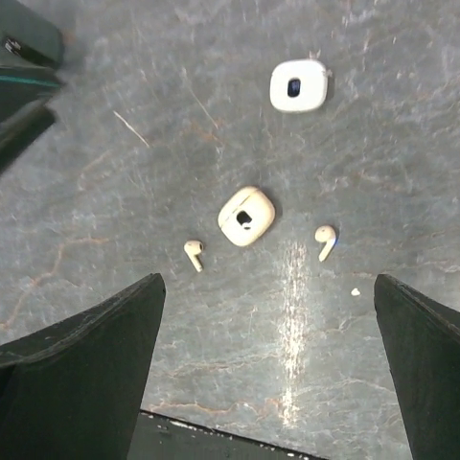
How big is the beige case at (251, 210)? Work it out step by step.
Actual size ≈ 5.2 cm
Edge pixels: (226, 236), (266, 196)
Size in the image = √((266 - 226)² + (236 - 196)²) = 57 px
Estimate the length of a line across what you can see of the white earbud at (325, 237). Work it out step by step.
Actual size ≈ 2.5 cm
Edge pixels: (323, 226), (328, 254)
Size in the image = √((328 - 323)² + (254 - 226)²) = 28 px
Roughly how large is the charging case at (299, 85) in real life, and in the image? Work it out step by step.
Actual size ≈ 5.2 cm
Edge pixels: (270, 85), (327, 85)
Size in the image = 327 - 270 = 57 px
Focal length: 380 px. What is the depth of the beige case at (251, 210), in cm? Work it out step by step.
Depth = focal length × actual size / size in the image = 380 × 5.2 / 57 = 34.7 cm
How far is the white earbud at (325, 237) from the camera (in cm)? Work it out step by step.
Depth = focal length × actual size / size in the image = 380 × 2.5 / 28 = 33.9 cm
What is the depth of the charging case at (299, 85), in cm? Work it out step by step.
Depth = focal length × actual size / size in the image = 380 × 5.2 / 57 = 34.7 cm
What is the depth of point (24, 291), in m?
0.479
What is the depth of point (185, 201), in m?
0.397
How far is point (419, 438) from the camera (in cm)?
10.5
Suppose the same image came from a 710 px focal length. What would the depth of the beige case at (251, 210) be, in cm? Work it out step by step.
Depth = focal length × actual size / size in the image = 710 × 5.2 / 57 = 64.8 cm
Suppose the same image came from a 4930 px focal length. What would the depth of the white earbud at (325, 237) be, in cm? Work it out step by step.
Depth = focal length × actual size / size in the image = 4930 × 2.5 / 28 = 440.2 cm
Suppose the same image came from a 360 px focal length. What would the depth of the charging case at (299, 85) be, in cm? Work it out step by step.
Depth = focal length × actual size / size in the image = 360 × 5.2 / 57 = 32.8 cm
